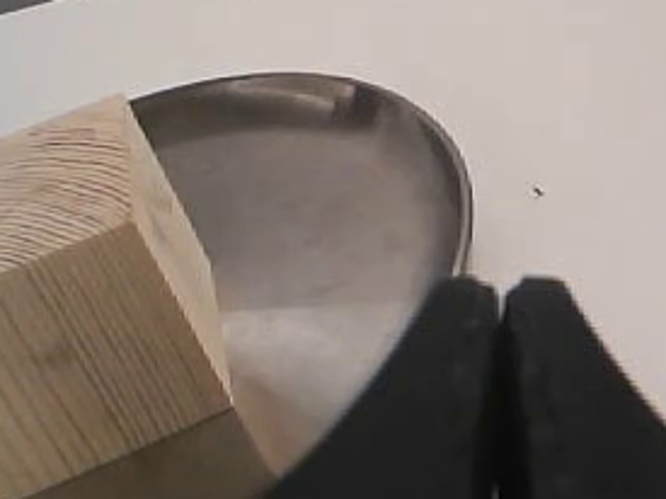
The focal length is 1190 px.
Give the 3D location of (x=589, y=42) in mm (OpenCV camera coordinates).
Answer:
(109, -88, 497)

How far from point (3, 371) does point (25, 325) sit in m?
0.017

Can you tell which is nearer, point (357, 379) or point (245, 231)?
point (357, 379)

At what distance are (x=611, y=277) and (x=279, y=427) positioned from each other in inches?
4.57

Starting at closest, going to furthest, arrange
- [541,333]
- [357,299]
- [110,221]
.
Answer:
[541,333] → [110,221] → [357,299]

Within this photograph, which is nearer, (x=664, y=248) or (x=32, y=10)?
(x=664, y=248)

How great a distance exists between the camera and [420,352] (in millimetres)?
101

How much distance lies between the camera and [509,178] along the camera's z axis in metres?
0.446

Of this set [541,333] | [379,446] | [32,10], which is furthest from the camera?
[32,10]

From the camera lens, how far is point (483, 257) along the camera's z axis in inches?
16.47

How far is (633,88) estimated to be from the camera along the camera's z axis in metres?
0.462

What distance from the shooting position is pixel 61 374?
380 mm

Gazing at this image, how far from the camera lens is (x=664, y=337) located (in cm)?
36.3

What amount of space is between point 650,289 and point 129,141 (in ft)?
0.571

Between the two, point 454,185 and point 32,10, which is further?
point 32,10

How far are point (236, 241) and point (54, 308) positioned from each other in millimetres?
113

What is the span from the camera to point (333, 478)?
79 millimetres

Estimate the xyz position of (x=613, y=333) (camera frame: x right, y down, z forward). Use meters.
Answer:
(0.087, 0.026, 0.372)

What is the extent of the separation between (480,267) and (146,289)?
0.115 meters

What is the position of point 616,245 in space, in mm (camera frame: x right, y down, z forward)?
(96, 0, 400)

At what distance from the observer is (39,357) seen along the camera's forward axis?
1.230 feet

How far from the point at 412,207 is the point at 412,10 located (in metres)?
0.158

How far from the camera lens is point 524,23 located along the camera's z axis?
1.727ft
